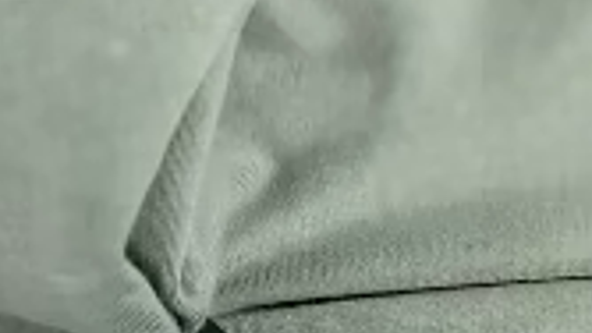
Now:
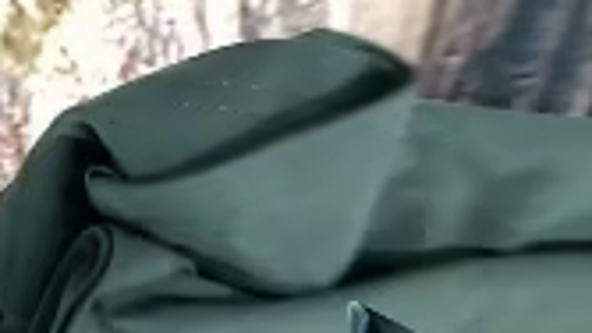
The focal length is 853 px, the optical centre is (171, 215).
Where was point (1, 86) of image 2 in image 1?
out of view
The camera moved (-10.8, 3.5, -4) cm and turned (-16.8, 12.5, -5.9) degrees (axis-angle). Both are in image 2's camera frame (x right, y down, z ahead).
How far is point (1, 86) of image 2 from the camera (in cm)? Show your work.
Match in image 1: out of view, so can't triangulate
Depth by eye: about 21.4 cm
